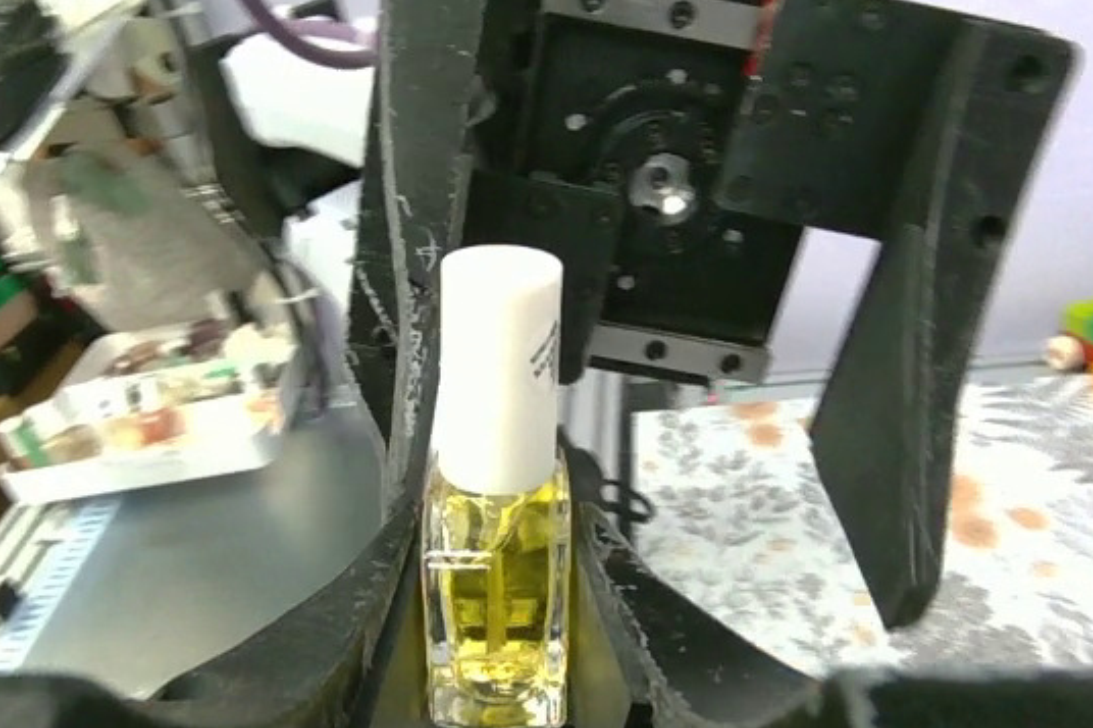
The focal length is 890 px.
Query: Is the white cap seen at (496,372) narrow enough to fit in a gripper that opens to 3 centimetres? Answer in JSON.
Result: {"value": true}
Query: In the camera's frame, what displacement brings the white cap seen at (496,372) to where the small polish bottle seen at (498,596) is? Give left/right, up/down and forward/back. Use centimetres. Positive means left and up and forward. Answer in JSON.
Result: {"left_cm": 0.0, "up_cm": -3.0, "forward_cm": 0.7}
